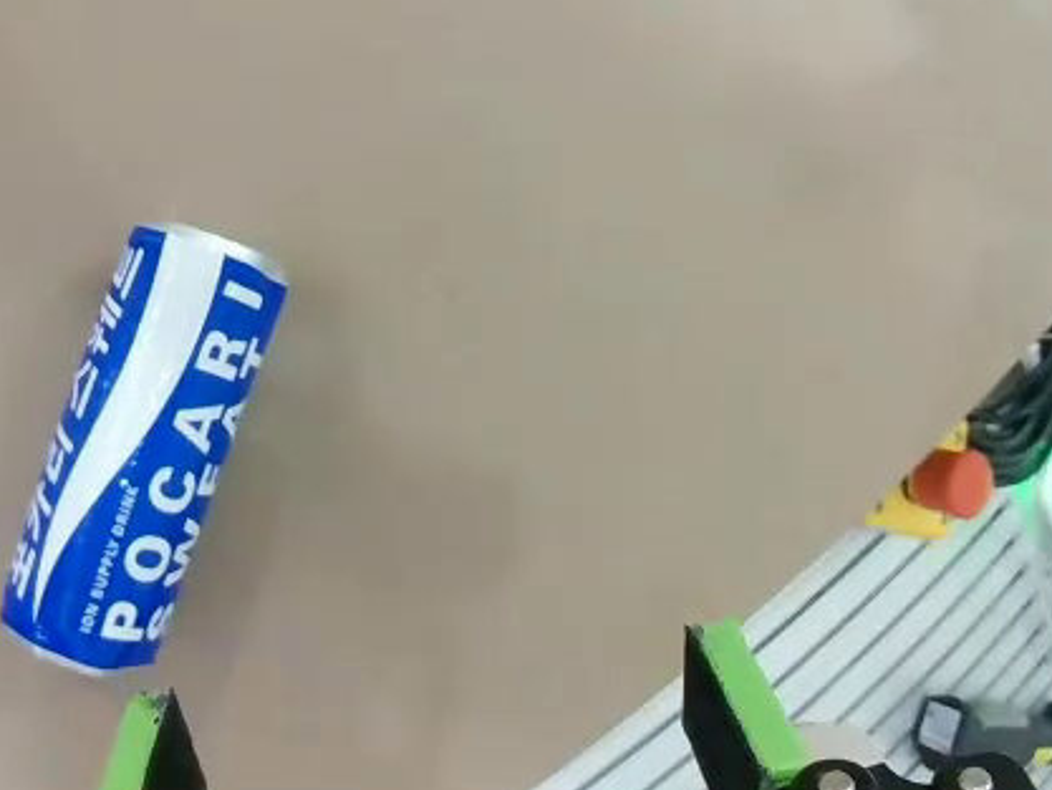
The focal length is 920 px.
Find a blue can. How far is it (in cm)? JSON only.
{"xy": [190, 309], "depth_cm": 25.5}
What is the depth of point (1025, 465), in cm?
51.3
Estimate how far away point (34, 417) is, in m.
0.294
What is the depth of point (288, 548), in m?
0.317
